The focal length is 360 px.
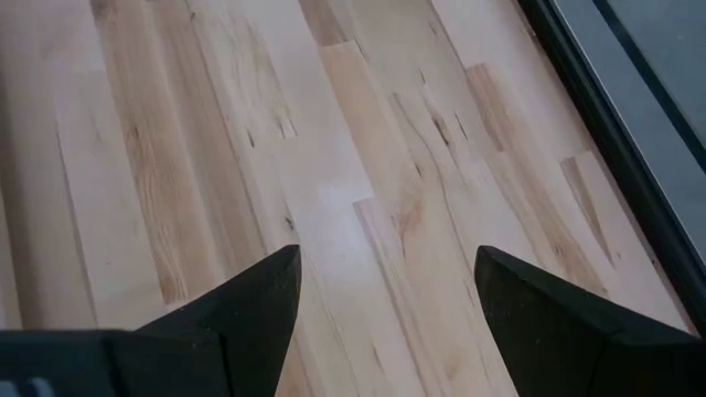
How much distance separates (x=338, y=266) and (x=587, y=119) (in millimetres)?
282

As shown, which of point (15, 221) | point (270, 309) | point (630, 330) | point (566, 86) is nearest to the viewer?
point (630, 330)

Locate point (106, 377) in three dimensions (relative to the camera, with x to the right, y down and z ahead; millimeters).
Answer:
(-26, 18, 36)

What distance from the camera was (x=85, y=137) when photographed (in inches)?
10.99

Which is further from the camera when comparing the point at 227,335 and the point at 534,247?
the point at 534,247

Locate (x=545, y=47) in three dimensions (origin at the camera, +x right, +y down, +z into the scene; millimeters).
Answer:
(195, -160, 369)

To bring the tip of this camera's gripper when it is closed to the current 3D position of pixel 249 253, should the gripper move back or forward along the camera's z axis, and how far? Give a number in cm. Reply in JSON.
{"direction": "forward", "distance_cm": 16.4}

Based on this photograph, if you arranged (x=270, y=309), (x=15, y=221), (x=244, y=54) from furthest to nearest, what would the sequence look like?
(x=244, y=54)
(x=15, y=221)
(x=270, y=309)

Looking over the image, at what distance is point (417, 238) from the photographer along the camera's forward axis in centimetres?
29.4

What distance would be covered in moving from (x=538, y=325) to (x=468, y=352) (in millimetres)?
224

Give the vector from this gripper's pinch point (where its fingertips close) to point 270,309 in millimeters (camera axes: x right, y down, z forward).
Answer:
(-30, 5, -30)

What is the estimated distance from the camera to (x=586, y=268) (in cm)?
30.7

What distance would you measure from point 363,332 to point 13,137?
306 millimetres

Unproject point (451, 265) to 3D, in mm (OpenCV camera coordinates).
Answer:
(77, 52, 292)

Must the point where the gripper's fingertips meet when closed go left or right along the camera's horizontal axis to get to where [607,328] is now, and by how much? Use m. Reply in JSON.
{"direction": "right", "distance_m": 0.032}

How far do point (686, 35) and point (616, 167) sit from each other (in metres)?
1.665

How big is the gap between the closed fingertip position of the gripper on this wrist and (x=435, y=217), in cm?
20.0

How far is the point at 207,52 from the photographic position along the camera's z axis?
31.5 centimetres

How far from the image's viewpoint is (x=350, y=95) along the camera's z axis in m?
0.323

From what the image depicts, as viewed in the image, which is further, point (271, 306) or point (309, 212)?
point (309, 212)

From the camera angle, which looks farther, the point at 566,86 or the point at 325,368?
the point at 566,86

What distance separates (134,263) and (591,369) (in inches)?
11.23

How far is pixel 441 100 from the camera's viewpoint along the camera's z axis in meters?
0.335

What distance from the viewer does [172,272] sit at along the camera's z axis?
26.1 cm

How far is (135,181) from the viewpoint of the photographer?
276 mm

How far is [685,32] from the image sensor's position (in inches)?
56.36

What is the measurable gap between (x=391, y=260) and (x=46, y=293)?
0.247 metres
